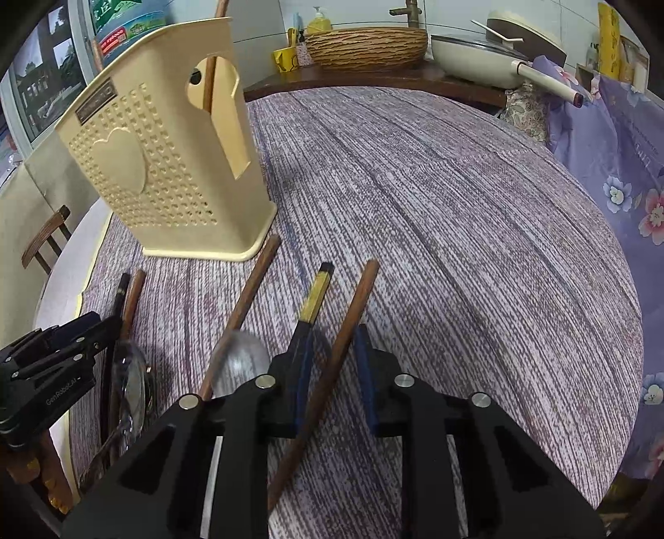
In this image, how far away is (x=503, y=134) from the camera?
26.1 cm

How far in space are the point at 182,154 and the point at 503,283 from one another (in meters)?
0.197

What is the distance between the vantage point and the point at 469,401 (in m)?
0.061

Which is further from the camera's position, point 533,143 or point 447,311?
point 533,143

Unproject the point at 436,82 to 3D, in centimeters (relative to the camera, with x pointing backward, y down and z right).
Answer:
(-46.3, -45.2, 25.3)

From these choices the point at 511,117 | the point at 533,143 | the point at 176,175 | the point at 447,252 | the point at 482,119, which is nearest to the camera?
the point at 176,175

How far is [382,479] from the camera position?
0.273ft

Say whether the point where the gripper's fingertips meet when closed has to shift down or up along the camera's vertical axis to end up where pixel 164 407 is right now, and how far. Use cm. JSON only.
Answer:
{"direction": "down", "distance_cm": 4.7}

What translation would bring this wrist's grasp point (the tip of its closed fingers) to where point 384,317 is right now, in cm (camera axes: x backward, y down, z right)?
(-0.4, -1.0, 2.6)

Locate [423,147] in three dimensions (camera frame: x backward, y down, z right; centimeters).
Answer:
(-24.1, -13.0, 9.8)

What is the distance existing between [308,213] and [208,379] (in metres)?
0.136

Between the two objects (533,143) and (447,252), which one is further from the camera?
(533,143)

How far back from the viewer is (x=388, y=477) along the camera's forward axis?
83 millimetres

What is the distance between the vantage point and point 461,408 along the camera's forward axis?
6.2 centimetres

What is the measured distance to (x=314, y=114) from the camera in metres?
0.338

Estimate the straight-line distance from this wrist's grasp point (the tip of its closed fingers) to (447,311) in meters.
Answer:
0.064

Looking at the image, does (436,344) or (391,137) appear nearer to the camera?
(436,344)

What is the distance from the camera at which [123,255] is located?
0.201 meters

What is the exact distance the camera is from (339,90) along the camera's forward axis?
422mm

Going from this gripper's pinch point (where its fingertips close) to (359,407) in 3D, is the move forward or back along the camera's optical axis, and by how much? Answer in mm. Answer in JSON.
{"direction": "back", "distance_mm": 22}

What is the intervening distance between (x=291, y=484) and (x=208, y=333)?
99 mm

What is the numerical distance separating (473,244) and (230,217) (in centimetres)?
16.0

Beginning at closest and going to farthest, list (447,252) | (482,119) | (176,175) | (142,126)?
(142,126) → (176,175) → (447,252) → (482,119)

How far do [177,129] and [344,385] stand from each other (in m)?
0.147

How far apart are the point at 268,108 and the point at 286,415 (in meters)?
0.491

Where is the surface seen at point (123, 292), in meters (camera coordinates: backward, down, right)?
(-0.165, 0.022, -0.180)

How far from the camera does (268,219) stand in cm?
18.8
